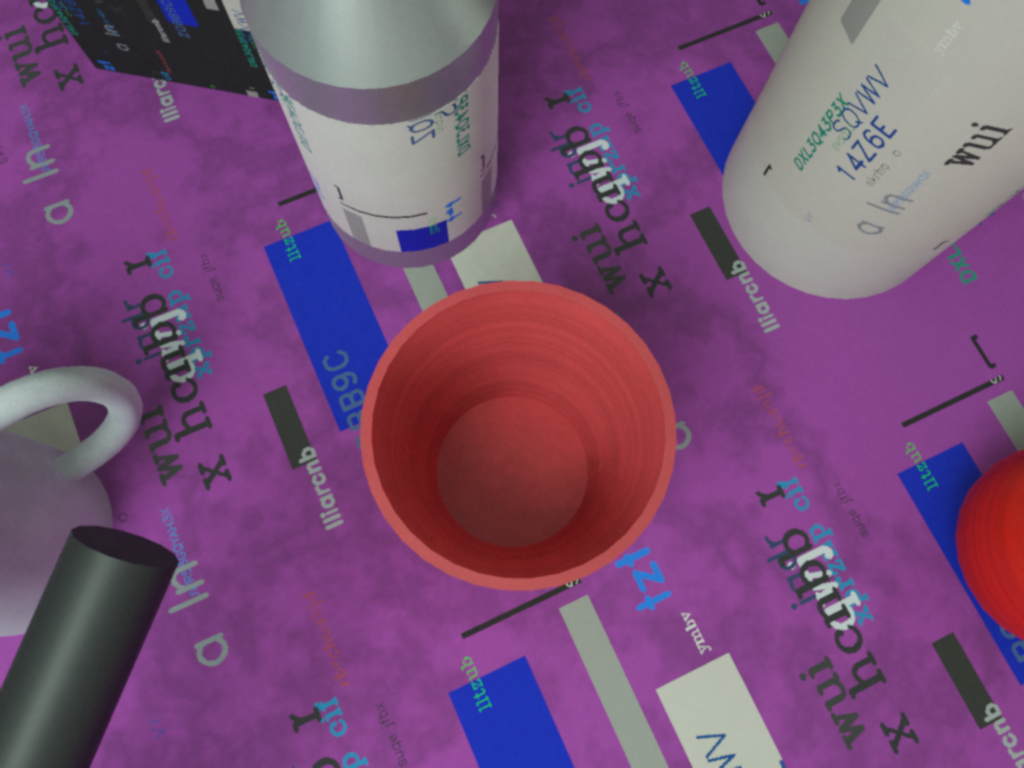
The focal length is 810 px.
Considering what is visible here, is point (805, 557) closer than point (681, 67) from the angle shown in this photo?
Yes

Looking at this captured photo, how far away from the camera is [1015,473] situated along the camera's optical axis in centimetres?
25.1

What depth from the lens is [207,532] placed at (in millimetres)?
282

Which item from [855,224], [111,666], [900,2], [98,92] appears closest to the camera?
[111,666]

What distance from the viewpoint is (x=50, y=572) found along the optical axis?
246 millimetres

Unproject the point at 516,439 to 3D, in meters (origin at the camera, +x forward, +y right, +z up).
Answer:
(0.289, 0.002, -0.020)

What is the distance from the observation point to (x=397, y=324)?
0.304m

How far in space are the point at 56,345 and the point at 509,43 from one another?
0.704 feet

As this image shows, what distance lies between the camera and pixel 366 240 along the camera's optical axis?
29.2 centimetres

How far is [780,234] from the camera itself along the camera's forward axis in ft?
0.947

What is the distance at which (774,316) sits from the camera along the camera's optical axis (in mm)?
308

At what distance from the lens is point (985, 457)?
0.970 ft

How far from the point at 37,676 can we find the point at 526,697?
157 millimetres

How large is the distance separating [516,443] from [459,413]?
0.076 ft

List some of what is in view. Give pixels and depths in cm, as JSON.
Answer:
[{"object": "cup", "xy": [518, 435], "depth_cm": 28.9}]

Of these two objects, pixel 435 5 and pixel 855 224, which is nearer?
pixel 435 5

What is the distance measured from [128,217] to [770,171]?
24.0cm

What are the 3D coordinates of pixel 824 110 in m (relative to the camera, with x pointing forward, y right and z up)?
(0.233, 0.090, 0.079)
